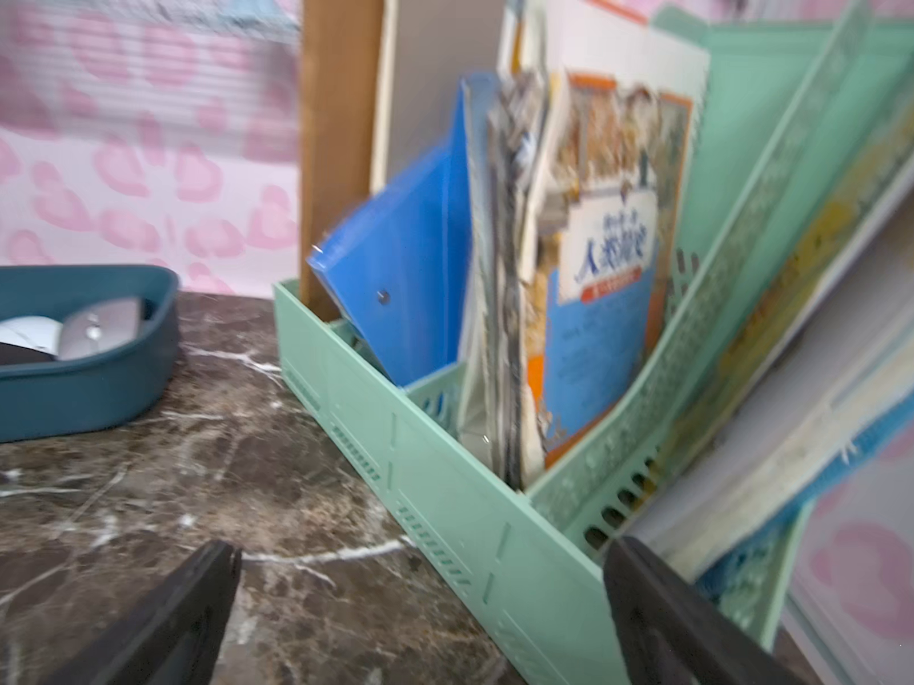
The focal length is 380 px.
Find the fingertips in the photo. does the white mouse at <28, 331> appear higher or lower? higher
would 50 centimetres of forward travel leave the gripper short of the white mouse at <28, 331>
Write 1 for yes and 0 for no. 0
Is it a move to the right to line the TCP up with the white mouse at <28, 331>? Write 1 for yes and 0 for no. 0
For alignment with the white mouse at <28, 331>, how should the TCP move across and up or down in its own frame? left 32.5 centimetres and down 4.7 centimetres
